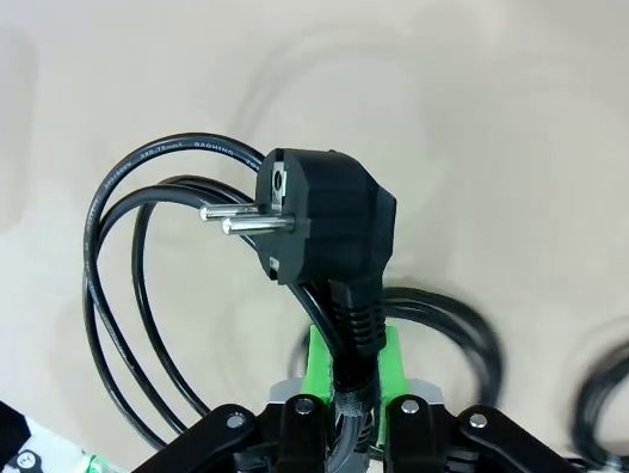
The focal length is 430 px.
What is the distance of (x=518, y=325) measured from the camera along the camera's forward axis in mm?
274

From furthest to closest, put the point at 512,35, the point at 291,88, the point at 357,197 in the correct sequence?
the point at 291,88 → the point at 512,35 → the point at 357,197

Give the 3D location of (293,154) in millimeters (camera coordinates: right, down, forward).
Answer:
(-5, -20, 106)

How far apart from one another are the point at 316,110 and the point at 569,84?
163 millimetres

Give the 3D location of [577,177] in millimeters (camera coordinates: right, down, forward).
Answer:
(167, -39, 238)

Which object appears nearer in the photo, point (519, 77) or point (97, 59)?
point (519, 77)

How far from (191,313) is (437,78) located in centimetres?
25.4

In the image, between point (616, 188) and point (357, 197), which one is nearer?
point (357, 197)

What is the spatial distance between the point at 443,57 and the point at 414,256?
0.129m

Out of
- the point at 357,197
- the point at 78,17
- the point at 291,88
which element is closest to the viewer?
the point at 357,197

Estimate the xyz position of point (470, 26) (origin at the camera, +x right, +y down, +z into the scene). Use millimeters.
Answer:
(94, -129, 231)

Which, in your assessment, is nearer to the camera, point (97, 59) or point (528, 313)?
point (528, 313)

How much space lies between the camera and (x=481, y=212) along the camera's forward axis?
0.261 metres

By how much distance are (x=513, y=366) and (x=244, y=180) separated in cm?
23.6

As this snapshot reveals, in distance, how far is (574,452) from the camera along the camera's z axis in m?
0.289

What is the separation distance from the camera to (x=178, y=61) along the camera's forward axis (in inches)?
11.13

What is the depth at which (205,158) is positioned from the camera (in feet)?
0.976

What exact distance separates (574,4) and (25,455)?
0.945 m

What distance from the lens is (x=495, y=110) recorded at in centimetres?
24.1

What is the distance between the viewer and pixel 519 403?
290mm

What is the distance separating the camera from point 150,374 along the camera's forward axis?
0.372 meters

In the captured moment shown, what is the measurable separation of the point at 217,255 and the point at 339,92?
0.481 feet

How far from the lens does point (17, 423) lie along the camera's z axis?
147.6 cm
